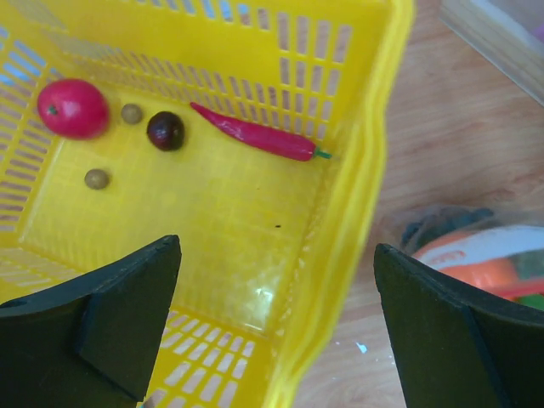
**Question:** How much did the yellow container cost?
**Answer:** Can't tell from the photo.

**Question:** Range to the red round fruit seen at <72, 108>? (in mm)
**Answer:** 404 mm

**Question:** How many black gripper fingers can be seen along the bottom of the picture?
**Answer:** There are two black gripper fingers.

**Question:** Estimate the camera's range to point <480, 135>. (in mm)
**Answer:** 404 mm

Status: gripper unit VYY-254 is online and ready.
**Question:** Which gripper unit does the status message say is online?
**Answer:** The status message says gripper unit VYY-254 is online.

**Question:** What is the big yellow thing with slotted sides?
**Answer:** A plastic basket.

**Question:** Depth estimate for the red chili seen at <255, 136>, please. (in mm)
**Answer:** 413 mm

